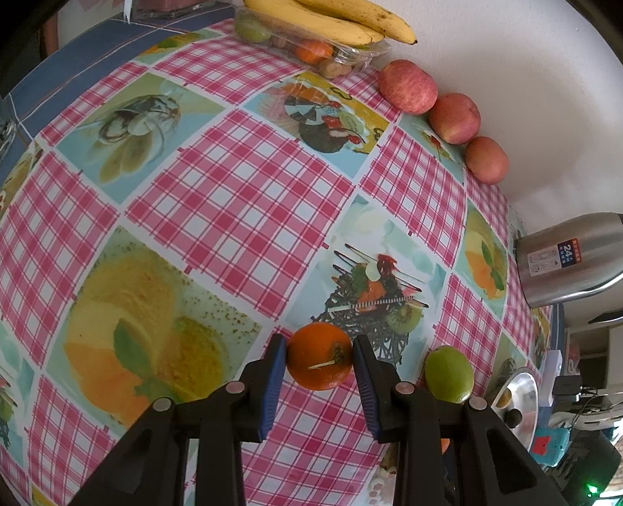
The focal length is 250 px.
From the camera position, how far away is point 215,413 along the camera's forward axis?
61mm

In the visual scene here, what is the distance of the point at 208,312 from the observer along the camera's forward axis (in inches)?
5.19

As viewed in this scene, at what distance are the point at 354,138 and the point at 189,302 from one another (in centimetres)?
19.6

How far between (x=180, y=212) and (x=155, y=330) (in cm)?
7.4

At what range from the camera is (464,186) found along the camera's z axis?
274mm

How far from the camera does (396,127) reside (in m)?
0.253

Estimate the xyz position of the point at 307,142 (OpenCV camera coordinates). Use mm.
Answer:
(-3, -93, 194)

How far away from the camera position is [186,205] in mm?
144

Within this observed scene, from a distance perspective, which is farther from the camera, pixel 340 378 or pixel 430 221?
pixel 430 221

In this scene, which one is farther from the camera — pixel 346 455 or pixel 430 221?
pixel 430 221

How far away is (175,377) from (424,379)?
186mm

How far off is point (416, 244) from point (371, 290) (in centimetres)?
6.8

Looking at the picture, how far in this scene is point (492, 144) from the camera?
26.0 cm

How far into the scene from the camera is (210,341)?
12.7 centimetres

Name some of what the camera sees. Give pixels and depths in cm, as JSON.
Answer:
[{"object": "small orange", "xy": [320, 356], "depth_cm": 11.0}]

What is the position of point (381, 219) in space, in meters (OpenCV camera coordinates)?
(0.057, -0.028, 0.198)

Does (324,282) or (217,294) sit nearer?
(217,294)

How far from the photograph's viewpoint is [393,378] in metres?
0.084
